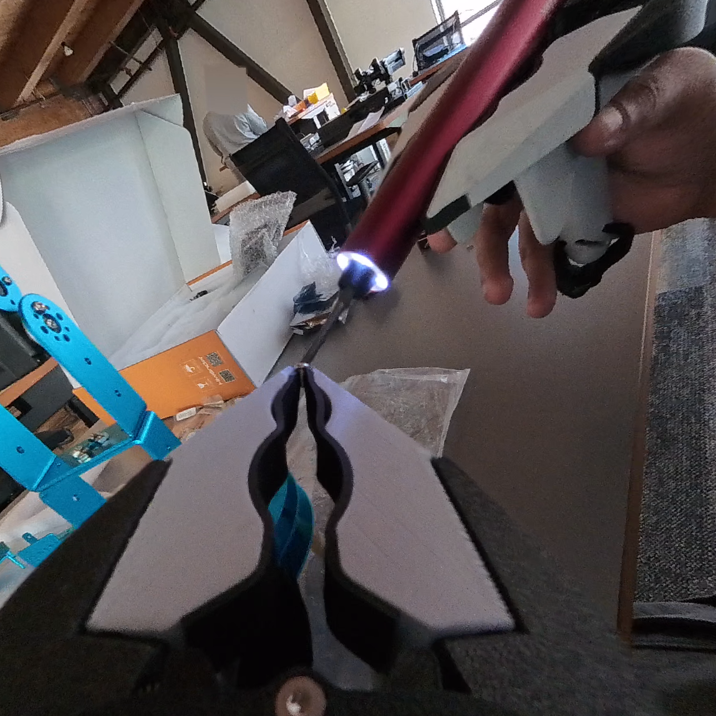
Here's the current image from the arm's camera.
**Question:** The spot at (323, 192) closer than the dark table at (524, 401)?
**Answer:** no

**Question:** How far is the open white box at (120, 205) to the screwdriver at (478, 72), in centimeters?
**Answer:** 64.6

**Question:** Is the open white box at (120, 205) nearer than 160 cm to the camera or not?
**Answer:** yes

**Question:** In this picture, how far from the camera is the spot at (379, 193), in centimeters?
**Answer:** 15.6

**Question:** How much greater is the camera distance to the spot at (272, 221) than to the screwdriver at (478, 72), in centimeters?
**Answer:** 52.8

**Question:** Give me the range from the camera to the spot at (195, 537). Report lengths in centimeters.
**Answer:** 7.1

